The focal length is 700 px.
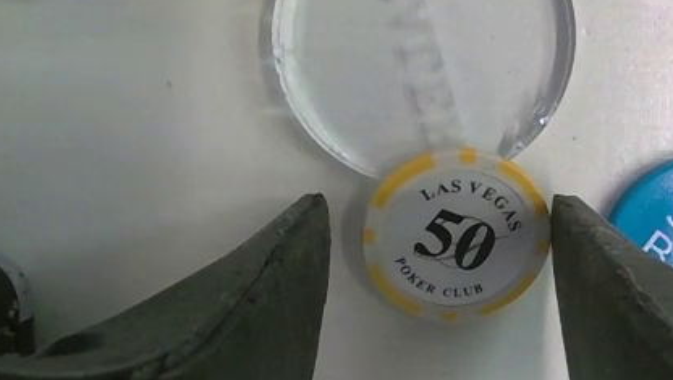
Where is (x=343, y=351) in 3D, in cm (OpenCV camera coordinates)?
(0.2, 3.6, 16.0)

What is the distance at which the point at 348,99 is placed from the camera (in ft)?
0.49

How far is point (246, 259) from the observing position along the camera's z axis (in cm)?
10.8

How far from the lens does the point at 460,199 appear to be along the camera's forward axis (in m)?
0.14

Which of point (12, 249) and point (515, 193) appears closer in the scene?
point (515, 193)

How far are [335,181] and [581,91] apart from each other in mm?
58

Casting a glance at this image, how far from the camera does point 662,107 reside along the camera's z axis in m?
0.14

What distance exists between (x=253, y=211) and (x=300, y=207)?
0.03 meters

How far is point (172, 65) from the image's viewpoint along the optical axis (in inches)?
6.18

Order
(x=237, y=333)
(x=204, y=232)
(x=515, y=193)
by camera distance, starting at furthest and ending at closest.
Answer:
1. (x=204, y=232)
2. (x=515, y=193)
3. (x=237, y=333)

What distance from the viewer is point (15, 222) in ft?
0.54

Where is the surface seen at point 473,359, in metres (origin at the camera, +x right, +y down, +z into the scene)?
(0.031, 0.038, 0.157)

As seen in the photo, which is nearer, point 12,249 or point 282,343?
point 282,343

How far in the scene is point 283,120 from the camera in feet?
0.51

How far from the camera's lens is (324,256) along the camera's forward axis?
13.6 centimetres

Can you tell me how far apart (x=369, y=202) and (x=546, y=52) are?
5.1cm

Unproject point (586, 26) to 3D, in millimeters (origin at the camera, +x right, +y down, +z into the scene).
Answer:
(55, -36, 145)

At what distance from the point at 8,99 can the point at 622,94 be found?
0.13 metres

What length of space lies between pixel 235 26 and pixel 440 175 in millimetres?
56

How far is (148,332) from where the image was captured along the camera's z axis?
8.2 centimetres

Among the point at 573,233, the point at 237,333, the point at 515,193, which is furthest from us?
the point at 515,193

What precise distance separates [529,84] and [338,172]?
46 mm

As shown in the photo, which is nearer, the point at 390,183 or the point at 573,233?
the point at 573,233
